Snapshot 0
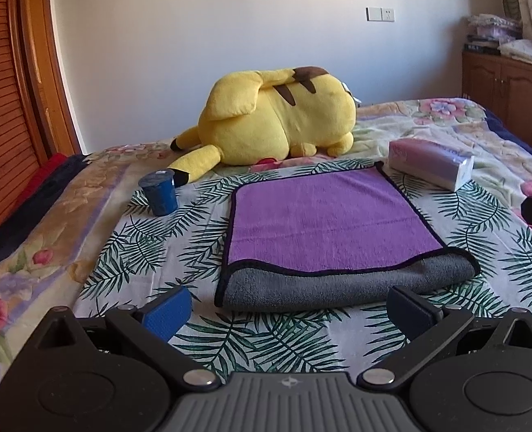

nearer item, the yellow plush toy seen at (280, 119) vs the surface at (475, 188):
the surface at (475, 188)
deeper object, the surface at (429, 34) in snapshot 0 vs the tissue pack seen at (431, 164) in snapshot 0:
the surface at (429, 34) in snapshot 0
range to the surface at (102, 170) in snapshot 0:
30 inches
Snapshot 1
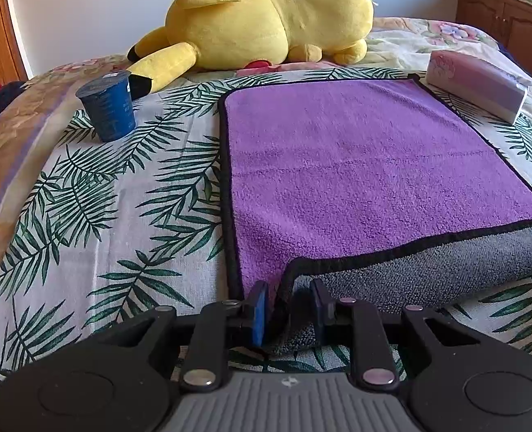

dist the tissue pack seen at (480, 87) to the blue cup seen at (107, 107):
19 inches
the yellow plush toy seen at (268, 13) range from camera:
17 inches
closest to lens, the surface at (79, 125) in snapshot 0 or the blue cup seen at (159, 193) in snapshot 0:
the blue cup seen at (159, 193) in snapshot 0
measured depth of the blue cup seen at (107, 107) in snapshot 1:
11 inches
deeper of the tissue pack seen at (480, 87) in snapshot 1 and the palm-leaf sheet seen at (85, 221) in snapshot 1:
the tissue pack
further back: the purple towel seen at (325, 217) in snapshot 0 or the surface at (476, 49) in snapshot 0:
the surface at (476, 49) in snapshot 0
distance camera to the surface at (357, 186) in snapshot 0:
20 inches
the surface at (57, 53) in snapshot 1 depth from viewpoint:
46 inches
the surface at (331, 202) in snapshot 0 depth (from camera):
19 inches
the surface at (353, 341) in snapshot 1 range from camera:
3 inches
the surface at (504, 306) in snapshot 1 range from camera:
6 inches
